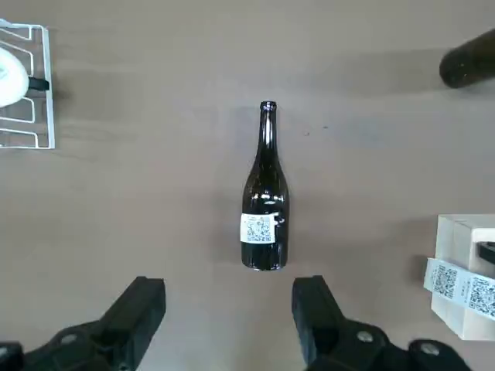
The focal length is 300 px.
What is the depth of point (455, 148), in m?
0.554
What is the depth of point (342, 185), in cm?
57.4
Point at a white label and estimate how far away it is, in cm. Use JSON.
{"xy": [259, 228], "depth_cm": 51.1}
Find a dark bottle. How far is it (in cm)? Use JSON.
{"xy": [266, 190], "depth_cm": 52.0}
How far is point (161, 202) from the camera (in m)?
0.596
